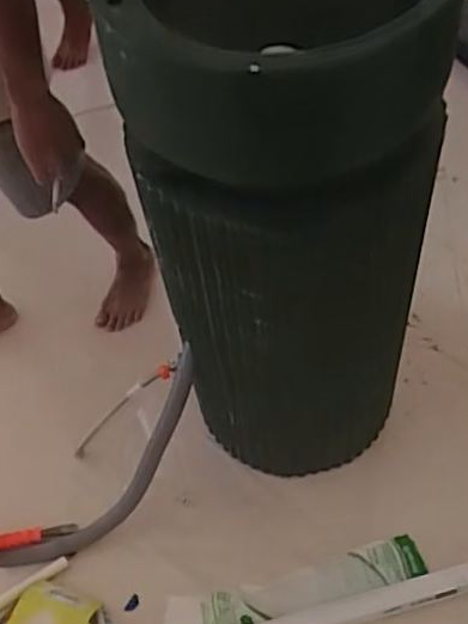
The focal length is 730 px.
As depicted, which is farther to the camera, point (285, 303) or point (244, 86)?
point (285, 303)

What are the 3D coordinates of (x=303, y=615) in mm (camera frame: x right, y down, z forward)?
(121, 526, 1213)

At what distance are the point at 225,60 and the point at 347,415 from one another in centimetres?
74.0

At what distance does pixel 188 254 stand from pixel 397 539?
70.4cm

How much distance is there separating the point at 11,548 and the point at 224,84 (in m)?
1.000

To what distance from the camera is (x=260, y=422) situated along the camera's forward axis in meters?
1.269

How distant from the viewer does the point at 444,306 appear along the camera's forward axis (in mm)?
1632

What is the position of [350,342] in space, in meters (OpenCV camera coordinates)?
(0.173, 0.047, 1.086)

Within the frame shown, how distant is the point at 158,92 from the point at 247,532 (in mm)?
865

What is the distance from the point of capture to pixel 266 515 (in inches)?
53.73

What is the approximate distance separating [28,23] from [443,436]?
1.030 meters

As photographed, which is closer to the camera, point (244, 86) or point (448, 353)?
point (244, 86)

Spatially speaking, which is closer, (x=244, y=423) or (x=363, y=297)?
(x=363, y=297)

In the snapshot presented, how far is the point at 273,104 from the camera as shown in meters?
0.736

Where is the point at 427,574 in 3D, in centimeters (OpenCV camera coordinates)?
(34.1, 46.0, 123.5)

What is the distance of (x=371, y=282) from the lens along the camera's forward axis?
97.8cm

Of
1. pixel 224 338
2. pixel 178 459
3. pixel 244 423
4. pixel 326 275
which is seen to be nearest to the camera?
pixel 326 275

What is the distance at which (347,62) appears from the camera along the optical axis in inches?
27.95

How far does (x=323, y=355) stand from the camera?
110.0cm

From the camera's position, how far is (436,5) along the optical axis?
71.9 cm

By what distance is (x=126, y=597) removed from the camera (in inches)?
49.59

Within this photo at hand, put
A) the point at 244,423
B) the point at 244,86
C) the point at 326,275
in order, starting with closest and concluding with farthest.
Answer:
the point at 244,86 < the point at 326,275 < the point at 244,423

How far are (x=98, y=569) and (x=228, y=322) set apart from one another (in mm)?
572
